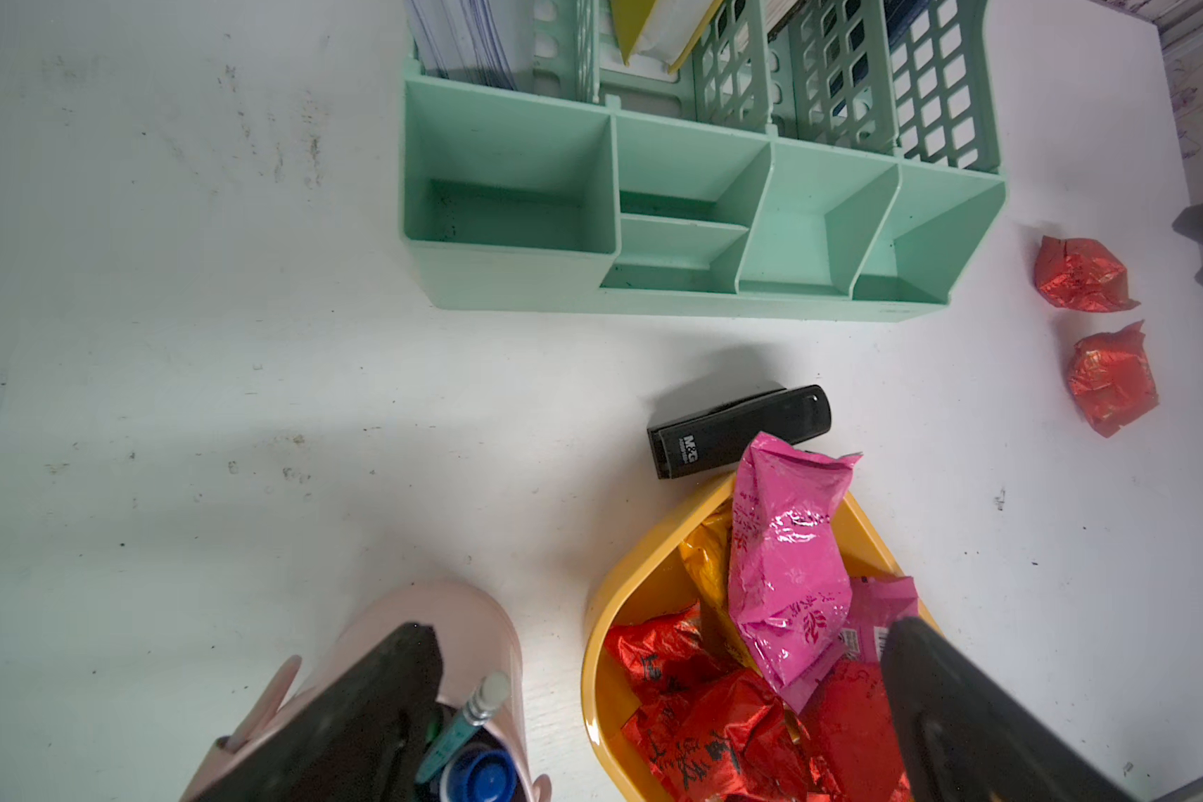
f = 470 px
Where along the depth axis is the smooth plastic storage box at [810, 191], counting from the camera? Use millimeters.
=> 284 millimeters.
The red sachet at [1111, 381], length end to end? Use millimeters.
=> 74 millimeters.
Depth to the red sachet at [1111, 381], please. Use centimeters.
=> 38.5 centimeters.
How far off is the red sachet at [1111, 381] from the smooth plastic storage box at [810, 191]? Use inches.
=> 12.4 inches.
